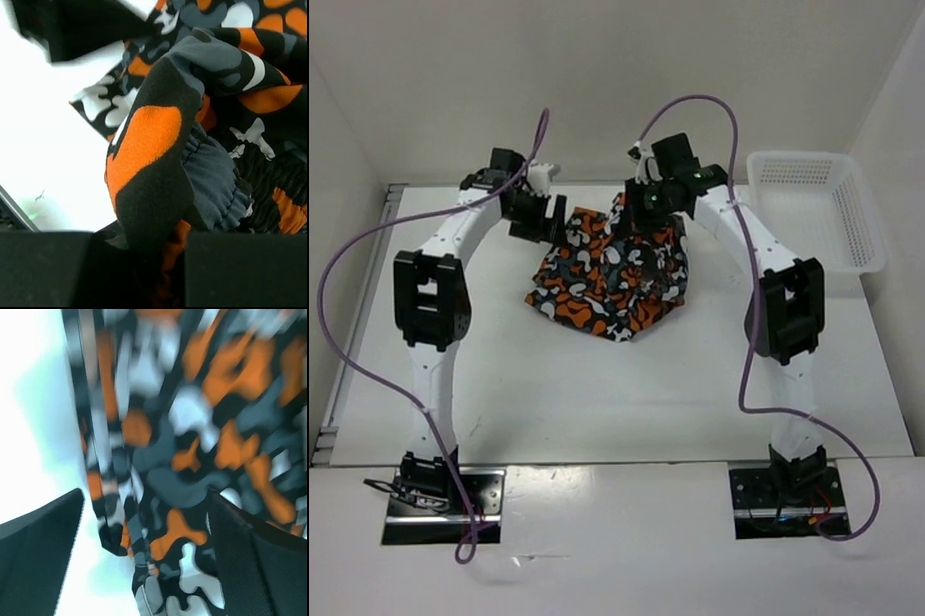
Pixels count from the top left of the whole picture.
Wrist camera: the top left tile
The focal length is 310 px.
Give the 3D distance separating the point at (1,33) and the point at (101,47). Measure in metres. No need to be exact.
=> Straight line: 0.38 m.
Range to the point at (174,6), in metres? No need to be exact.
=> Roughly 0.30 m.
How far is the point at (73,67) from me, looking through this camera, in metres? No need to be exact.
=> 0.42 m or so.
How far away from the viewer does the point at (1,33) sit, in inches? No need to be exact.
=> Approximately 20 in.
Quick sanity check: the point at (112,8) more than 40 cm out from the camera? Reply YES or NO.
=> NO
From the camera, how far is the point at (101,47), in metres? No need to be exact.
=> Estimated at 0.22 m.
